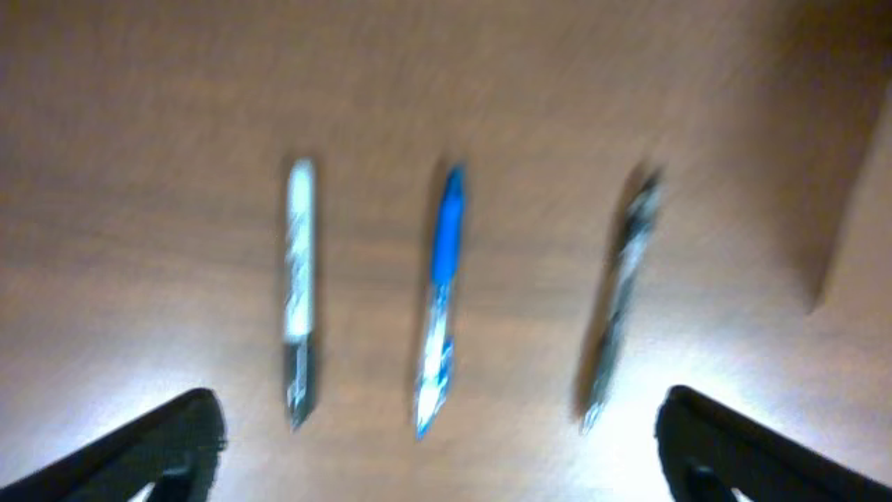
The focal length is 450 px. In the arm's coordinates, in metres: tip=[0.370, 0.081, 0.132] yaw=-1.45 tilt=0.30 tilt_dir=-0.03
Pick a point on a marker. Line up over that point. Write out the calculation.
Marker: pixel (300, 280)
Where the gripper would land: (433, 277)
Gap right in the picture: about -0.067 m
Gap up in the picture: about -0.002 m
Picture right, in the arm's axes = (cos(yaw), sin(yaw)) = (cos(-1.45), sin(-1.45)) = (0.121, -0.993)
Picture up, in the arm's axes = (-sin(yaw), cos(yaw)) = (0.993, 0.121)
Move = gap right * picture right + gap up * picture up = -0.067 * (0.121, -0.993) + (-0.002) * (0.993, 0.121) = (-0.010, 0.066) m
Goal = tip + move = (0.370, 0.081) + (-0.010, 0.066) = (0.360, 0.147) m
Distance to move = sqrt((-0.010)^2 + 0.066^2) = 0.067 m
Already lined up (within 0.02 m)? 0.067 >= 0.02, so no
